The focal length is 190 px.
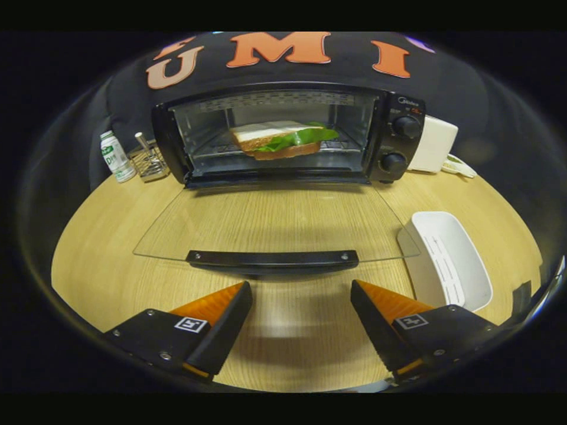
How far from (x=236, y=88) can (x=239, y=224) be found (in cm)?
20.4

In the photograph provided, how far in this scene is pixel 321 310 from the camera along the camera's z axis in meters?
0.16

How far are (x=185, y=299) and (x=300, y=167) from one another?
0.26 m

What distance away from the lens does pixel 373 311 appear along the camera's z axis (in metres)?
0.09

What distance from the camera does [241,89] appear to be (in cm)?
19.1

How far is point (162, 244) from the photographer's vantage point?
23.3 centimetres

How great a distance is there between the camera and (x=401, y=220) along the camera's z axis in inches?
9.26

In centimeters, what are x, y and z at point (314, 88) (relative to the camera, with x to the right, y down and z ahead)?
(3.3, -17.5, 18.7)

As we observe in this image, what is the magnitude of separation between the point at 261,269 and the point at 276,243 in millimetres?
63

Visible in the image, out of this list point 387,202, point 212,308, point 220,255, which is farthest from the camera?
point 387,202

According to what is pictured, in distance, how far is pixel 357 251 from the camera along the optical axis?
207mm

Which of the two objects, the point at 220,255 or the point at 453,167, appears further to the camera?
the point at 453,167

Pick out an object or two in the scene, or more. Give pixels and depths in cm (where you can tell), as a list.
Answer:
- small white bottle [116,156]
- black toaster oven [396,127]: 19.2 cm
- white box [436,144]: 26.7 cm
- wire holder [149,160]
- empty white rectangular dish [452,260]: 15.9 cm
- black handle [271,258]

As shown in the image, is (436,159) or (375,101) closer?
(375,101)

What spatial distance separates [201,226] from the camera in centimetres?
25.2

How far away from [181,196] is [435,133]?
0.48 m

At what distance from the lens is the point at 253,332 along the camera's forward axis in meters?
0.15

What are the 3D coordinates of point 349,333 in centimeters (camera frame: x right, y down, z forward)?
(5.9, 12.9, 13.7)
